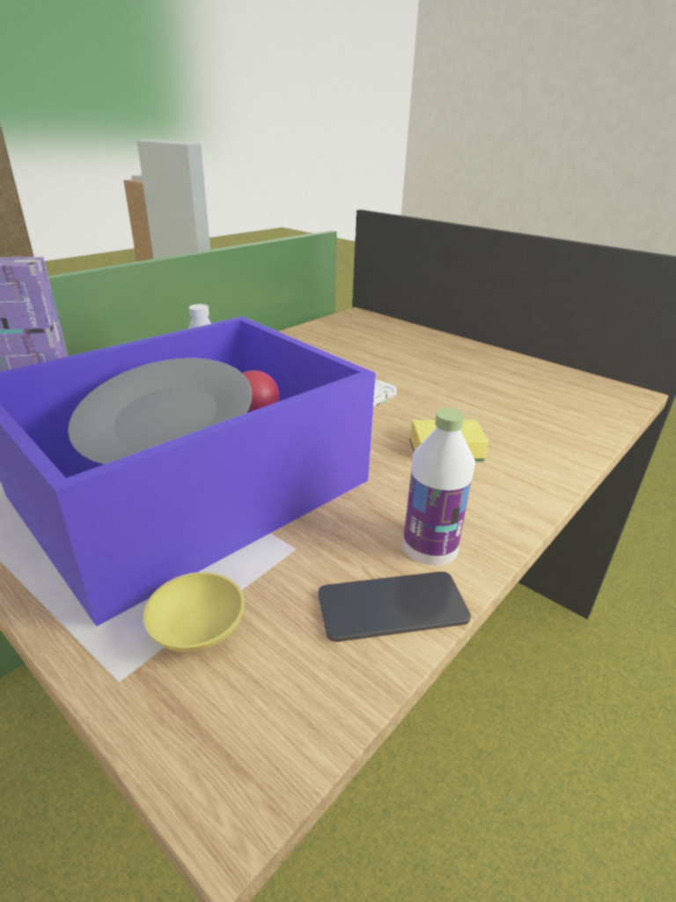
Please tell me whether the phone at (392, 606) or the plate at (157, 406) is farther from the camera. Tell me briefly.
That's the plate.
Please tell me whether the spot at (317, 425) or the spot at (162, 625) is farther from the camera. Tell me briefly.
That's the spot at (317, 425).
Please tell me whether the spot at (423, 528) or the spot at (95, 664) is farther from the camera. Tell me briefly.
That's the spot at (423, 528).
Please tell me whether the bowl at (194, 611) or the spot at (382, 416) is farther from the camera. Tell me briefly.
That's the spot at (382, 416).
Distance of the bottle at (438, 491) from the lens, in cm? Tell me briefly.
It's about 58.7 cm away.
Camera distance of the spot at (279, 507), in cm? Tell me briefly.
Its depth is about 67.4 cm.
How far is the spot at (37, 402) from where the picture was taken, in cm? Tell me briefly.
Its depth is about 70.0 cm.
